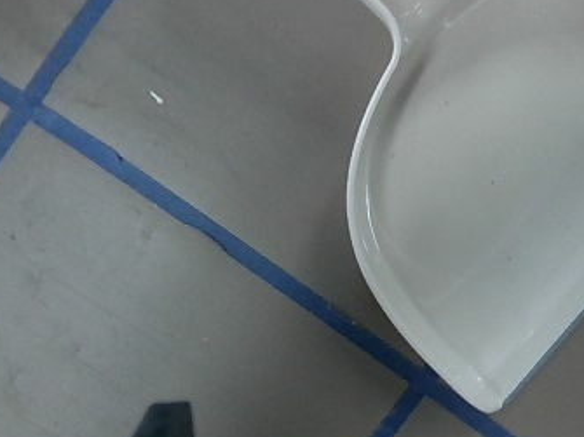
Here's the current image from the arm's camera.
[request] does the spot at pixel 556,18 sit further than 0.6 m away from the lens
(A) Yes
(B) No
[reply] B
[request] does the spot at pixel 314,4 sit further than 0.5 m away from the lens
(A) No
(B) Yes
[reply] A
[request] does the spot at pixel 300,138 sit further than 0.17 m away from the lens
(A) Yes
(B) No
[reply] A
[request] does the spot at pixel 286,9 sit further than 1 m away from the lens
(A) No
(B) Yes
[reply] A
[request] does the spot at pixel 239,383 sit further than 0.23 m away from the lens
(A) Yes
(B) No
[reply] A
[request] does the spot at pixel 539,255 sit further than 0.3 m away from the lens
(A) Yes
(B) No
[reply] A
